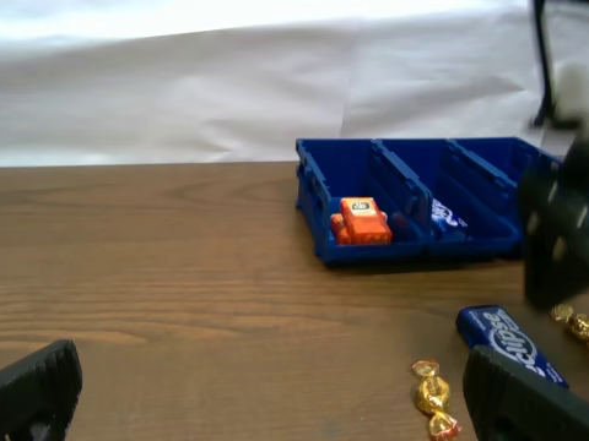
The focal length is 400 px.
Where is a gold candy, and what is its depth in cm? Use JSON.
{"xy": [432, 392], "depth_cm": 27.0}
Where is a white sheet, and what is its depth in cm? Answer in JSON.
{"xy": [28, 83], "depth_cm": 53.2}
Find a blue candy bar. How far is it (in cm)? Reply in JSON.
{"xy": [488, 328], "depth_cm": 30.3}
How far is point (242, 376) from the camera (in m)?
0.289
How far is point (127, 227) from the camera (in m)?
0.457
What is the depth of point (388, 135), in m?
0.625
